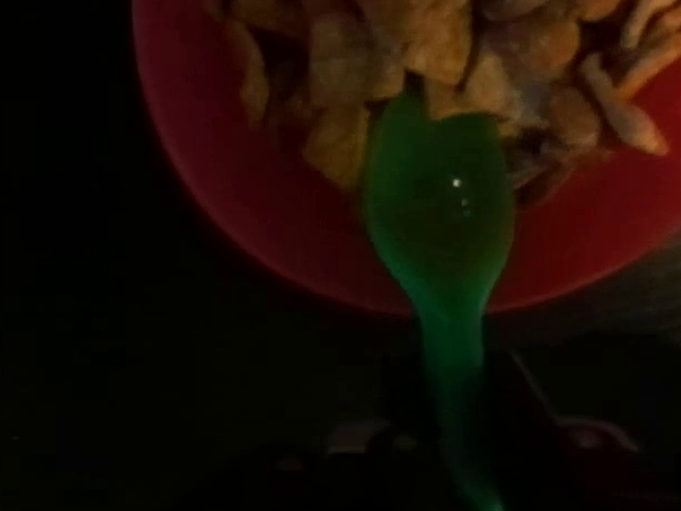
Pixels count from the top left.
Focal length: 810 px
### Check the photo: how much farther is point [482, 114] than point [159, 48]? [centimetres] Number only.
2.3

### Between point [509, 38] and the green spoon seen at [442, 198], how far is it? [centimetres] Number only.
3.2

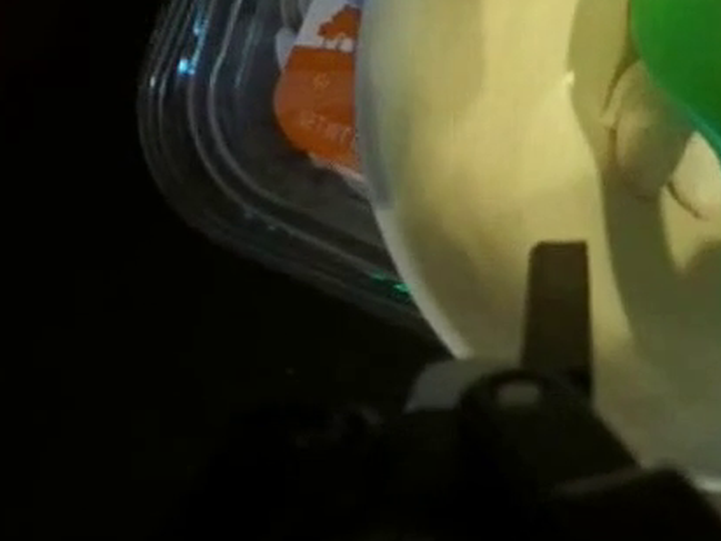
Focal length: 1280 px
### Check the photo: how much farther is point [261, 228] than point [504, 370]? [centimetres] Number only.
12.6

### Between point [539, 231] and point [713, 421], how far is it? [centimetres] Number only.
4.2

